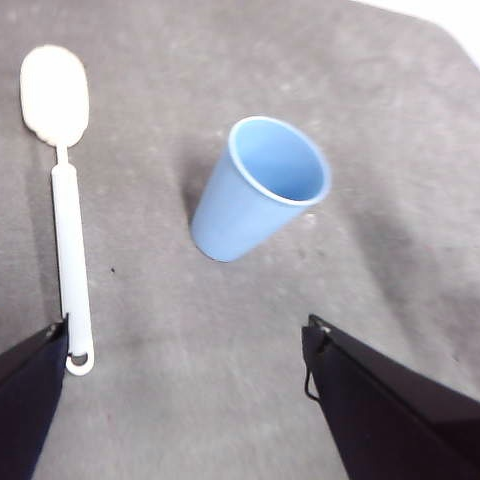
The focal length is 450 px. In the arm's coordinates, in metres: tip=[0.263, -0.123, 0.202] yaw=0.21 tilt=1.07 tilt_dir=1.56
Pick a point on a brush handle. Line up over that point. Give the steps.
Brush handle: pixel (74, 290)
Spot straight below the gripper: (71, 469)
Offset right in the picture ≈ -0.019 m
Offset up in the picture ≈ 0.108 m
Picture right, in the arm's axes = (cos(yaw), sin(yaw)) = (cos(0.21), sin(0.21)) = (0.978, 0.208)
Picture up, in the arm's axes = (-sin(yaw), cos(yaw)) = (-0.208, 0.978)
Move = offset right · picture right + offset up · picture up = -0.019 · (0.978, 0.208) + 0.108 · (-0.208, 0.978) = (-0.041, 0.102) m
Target = tip + move = (0.263, -0.123) + (-0.041, 0.102) = (0.222, -0.021) m
Length of the move = √((-0.041)² + 0.102²) = 0.110 m
Lined up before moving (within 0.02 m)? 0.110 ≥ 0.02, so no
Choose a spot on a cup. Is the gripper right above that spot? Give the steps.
Cup: pixel (272, 172)
Spot straight below the gripper: (71, 469)
Offset right in the picture ≈ 0.121 m
Offset up in the picture ≈ 0.223 m
Picture right, in the arm's axes = (cos(yaw), sin(yaw)) = (cos(0.21), sin(0.21)) = (0.978, 0.208)
Picture up, in the arm's axes = (-sin(yaw), cos(yaw)) = (-0.208, 0.978)
Move = offset right · picture right + offset up · picture up = 0.121 · (0.978, 0.208) + 0.223 · (-0.208, 0.978) = (0.072, 0.243) m
Target = tip + move = (0.263, -0.123) + (0.072, 0.243) = (0.335, 0.120) m
Length of the move = √(0.072² + 0.243²) = 0.253 m
Lined up (within 0.02 m)? 0.253 ≥ 0.02, so no
